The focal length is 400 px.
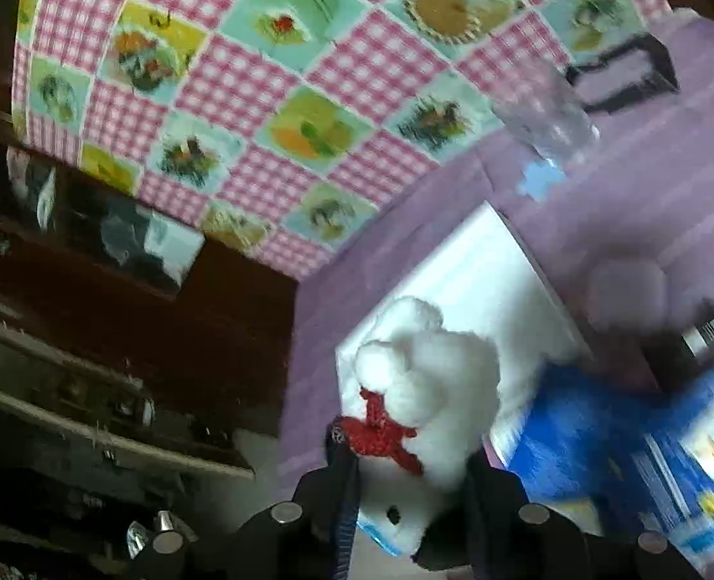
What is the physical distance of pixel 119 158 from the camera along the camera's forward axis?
50.2 centimetres

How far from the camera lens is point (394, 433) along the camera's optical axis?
0.328 feet

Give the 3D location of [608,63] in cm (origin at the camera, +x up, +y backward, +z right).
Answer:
(29.2, -35.5, 29.0)

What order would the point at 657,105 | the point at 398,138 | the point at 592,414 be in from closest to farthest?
the point at 592,414, the point at 657,105, the point at 398,138

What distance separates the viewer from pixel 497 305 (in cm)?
36.3

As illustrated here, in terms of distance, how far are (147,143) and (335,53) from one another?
0.290 metres

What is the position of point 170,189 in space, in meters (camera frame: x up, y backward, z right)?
(0.164, -0.567, -0.296)

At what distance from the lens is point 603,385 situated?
0.187 metres

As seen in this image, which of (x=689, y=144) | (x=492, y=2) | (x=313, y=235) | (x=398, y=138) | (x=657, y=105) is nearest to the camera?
(x=689, y=144)

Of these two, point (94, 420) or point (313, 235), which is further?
point (94, 420)

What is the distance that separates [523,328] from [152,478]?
154.56 inches

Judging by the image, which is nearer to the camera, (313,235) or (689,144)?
(689,144)

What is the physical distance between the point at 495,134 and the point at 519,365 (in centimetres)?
33.2

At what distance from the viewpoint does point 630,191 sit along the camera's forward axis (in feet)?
0.938

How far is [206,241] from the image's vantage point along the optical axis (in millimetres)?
712

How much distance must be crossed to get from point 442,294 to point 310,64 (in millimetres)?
310

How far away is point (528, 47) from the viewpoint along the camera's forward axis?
38.5 centimetres

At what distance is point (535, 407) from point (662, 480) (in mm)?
95

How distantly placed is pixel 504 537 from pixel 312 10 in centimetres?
45.3

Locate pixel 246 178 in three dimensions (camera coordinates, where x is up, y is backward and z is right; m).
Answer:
(0.169, -0.566, -0.167)

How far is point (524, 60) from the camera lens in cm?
33.9

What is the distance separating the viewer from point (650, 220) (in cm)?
26.0

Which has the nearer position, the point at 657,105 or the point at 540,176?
the point at 657,105
